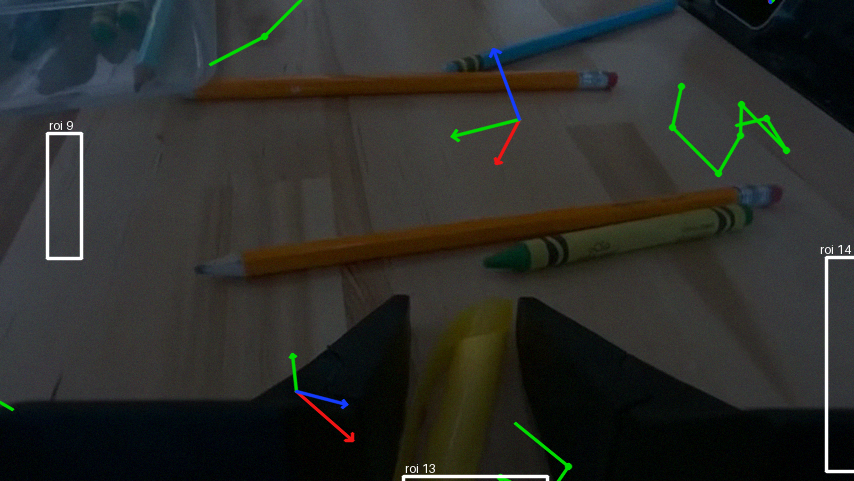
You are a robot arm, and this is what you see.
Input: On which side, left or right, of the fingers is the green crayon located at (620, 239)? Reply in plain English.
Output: The green crayon located at (620, 239) lies to the gripper's right.
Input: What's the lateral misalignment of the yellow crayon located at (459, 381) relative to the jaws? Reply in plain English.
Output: Seen from the wrist camera, the yellow crayon located at (459, 381) is offset from the fingertips by 0.4 centimeters left.
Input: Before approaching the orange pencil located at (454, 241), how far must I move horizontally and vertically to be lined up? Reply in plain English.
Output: Along its own axes, the gripper should go toward the orange pencil located at (454, 241) by 0.3 centimeters left and 1.4 centimeters up.
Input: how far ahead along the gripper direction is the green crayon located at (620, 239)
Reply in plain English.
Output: Projected onto the approach axis, the distance from the fingertips to the green crayon located at (620, 239) comes to 2.5 centimeters.
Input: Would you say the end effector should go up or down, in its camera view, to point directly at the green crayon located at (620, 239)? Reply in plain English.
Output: Per the wrist feed, pointing the jaws at the green crayon located at (620, 239) needs a move up.
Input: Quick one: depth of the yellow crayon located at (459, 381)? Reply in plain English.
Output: The z-distance from the camera to the yellow crayon located at (459, 381) is 9.4 centimeters.
